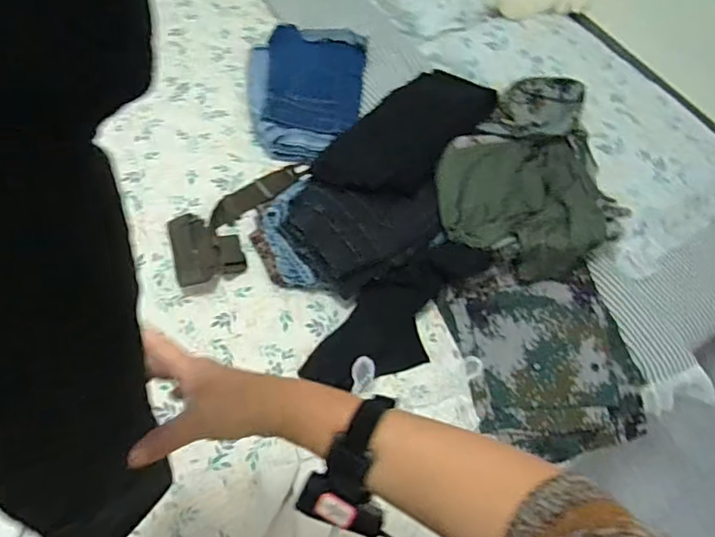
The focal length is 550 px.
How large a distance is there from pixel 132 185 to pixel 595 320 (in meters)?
0.935

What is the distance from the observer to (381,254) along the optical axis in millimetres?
1006

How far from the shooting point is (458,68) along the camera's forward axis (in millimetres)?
1339

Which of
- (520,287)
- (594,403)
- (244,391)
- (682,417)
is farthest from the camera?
(682,417)

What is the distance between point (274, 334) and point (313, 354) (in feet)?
0.262

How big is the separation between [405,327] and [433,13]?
34.15 inches

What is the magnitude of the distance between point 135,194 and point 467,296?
69.5 cm

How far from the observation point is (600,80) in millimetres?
1298

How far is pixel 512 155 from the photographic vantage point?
1.105m

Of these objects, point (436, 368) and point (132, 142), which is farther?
point (132, 142)

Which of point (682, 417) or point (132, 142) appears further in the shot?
point (682, 417)

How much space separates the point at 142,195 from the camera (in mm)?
1107

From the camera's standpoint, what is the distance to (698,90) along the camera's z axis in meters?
1.389

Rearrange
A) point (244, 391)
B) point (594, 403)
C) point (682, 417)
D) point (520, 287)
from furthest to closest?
point (682, 417) > point (520, 287) > point (594, 403) > point (244, 391)

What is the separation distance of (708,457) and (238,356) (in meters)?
1.248

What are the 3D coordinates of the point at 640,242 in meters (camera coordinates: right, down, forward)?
(0.585, -0.054, 1.151)

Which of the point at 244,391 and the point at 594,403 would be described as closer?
the point at 244,391

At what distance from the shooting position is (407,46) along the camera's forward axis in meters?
1.393

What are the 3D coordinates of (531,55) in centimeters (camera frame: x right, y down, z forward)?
(43.0, -52.6, 135.1)

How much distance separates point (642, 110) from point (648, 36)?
13.49 inches

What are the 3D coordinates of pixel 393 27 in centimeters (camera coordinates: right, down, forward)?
(9.3, -63.4, 143.0)

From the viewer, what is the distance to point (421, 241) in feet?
3.453

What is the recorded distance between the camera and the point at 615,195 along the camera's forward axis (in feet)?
3.800
